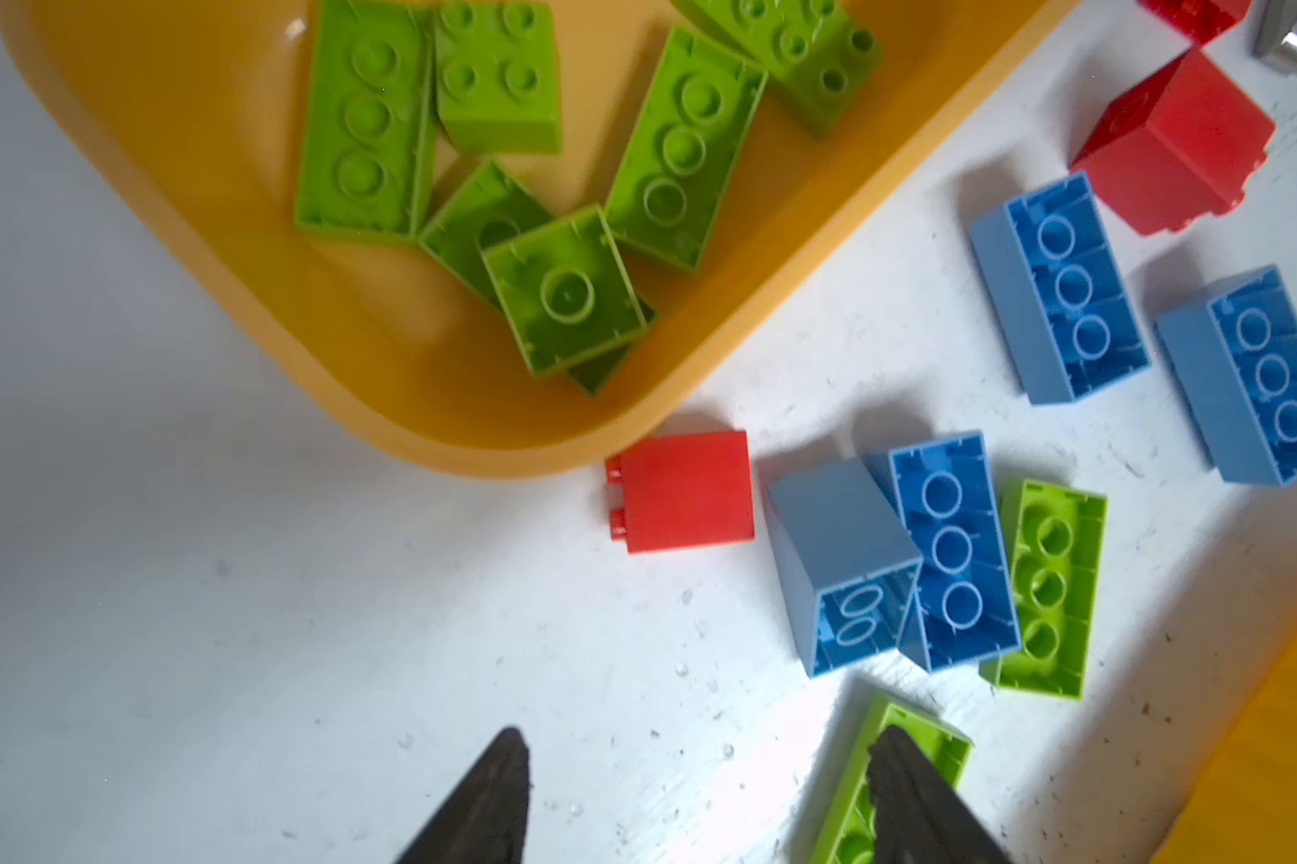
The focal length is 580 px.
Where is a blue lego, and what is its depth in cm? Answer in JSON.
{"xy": [1233, 339], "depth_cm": 19.6}
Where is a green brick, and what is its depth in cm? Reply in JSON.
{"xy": [703, 98], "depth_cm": 18.0}
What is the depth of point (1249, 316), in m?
0.200
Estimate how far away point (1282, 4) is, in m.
0.221
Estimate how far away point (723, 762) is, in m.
0.187
